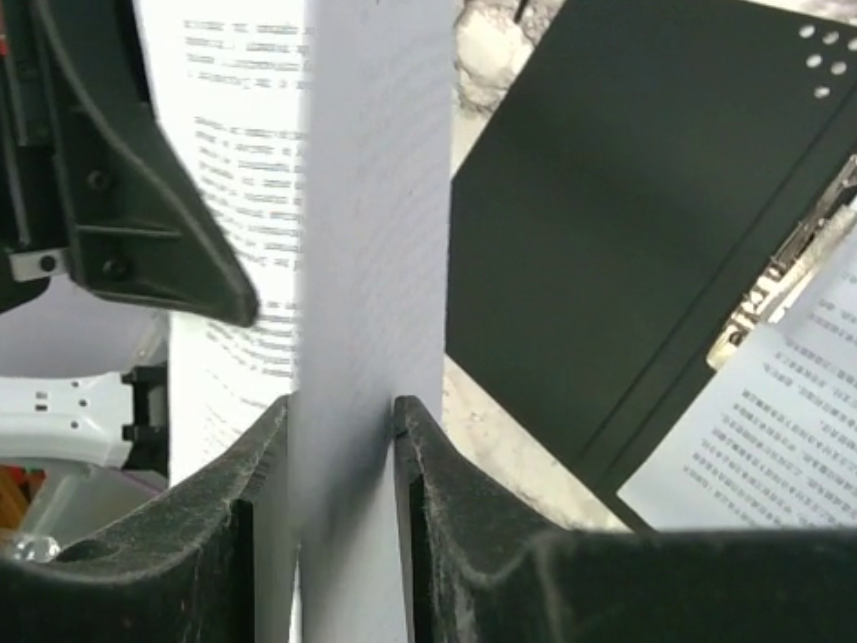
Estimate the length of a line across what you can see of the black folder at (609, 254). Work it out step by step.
True size ≈ 30.4 cm
Endpoints: (507, 408), (773, 10)
Apparent size = sqrt((773 - 507)^2 + (408 - 10)^2) = 479 px
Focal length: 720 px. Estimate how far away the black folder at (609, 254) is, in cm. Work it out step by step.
Depth = focal length * true size / apparent size = 720 * 30.4 / 479 = 45.7 cm
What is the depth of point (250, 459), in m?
0.105
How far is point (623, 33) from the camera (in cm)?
51.2
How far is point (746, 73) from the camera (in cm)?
44.0
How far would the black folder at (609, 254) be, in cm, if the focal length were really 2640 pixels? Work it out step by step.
Depth = focal length * true size / apparent size = 2640 * 30.4 / 479 = 167.5 cm
